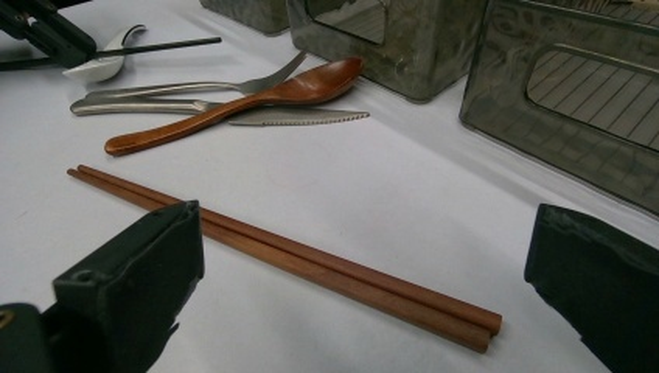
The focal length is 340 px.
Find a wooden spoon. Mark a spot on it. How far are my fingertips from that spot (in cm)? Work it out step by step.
Where the fingertips would meet: pixel (356, 206), depth ≈ 11.2 cm
Wooden spoon: pixel (319, 84), depth ≈ 23.3 cm
Forward = object depth - fingertip depth = 23.3 - 11.2 = 12.1 cm
Right of the fingertips ≈ -1.6 cm
Down from the fingertips ≈ -7.7 cm
Total distance = √(forward² + right² + down²) = √(12.1² + (-1.6)² + (-7.7)²) = 14.4 cm
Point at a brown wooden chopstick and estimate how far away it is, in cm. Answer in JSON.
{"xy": [445, 303], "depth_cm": 13.1}
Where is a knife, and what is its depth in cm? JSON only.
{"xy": [268, 115], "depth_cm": 23.4}
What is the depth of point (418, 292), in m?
0.135
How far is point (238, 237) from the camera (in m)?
0.164
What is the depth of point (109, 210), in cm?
19.1
